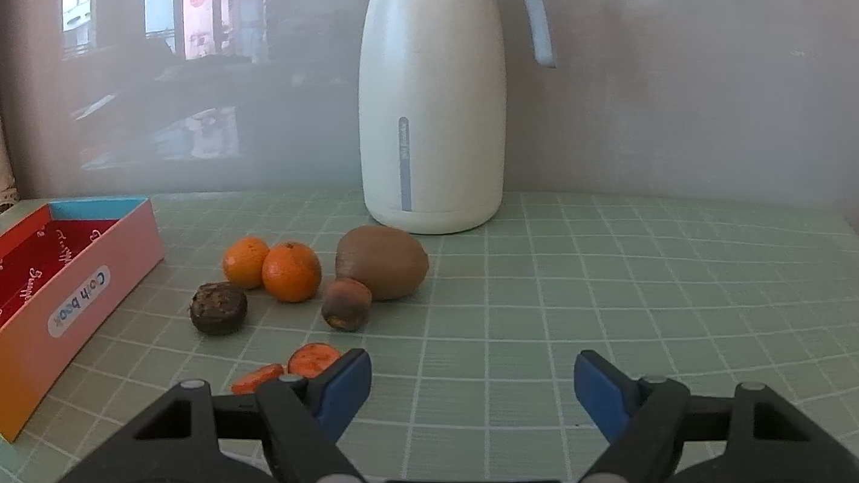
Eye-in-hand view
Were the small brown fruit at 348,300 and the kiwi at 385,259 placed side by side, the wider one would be the kiwi.
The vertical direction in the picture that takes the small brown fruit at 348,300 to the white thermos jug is up.
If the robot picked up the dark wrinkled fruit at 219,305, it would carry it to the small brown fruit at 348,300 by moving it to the right in the frame.
